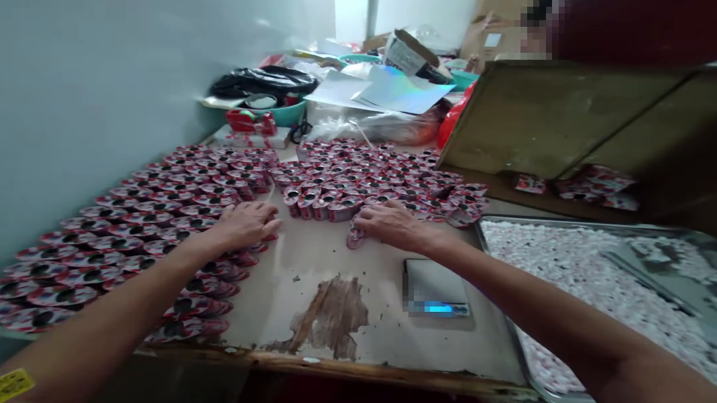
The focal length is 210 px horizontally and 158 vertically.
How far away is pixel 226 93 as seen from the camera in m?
0.747

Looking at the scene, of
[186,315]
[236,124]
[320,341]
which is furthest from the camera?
[236,124]

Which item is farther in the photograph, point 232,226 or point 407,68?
point 407,68

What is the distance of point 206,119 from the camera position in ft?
2.338

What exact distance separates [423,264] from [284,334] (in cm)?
29.4

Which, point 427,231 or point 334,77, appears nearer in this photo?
point 427,231

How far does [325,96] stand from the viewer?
0.805 m

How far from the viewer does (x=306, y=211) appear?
18.45 inches

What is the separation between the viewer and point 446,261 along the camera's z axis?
28.8 cm

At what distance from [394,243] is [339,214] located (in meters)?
0.180

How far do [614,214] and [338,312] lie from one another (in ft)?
2.609

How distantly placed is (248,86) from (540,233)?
106.0 cm

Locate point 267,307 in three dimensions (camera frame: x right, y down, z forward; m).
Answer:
(-0.158, 0.249, 0.341)

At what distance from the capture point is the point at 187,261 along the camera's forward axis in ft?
0.889

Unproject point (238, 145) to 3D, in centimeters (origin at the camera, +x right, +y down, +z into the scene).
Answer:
(-40.4, -24.6, 73.1)

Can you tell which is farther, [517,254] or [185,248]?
[517,254]

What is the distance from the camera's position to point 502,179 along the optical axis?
666 mm

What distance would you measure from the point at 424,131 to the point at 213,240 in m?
0.772

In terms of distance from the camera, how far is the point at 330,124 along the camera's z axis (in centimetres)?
71.5

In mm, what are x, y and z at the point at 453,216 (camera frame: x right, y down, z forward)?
(222, 50, 491)

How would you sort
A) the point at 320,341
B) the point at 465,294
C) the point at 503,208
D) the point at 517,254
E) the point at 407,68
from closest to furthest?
the point at 320,341
the point at 465,294
the point at 517,254
the point at 503,208
the point at 407,68

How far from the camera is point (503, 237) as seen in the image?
1.562 ft

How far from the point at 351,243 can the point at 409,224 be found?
0.131m
